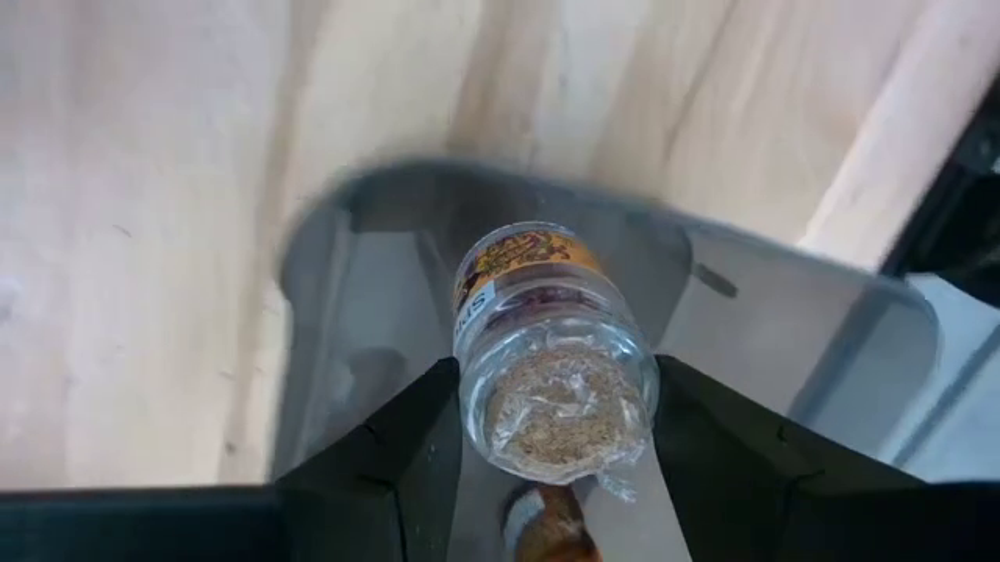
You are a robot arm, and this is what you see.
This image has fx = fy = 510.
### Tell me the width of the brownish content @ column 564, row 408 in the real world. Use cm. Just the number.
2.8

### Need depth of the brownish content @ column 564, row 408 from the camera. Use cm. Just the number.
9.3

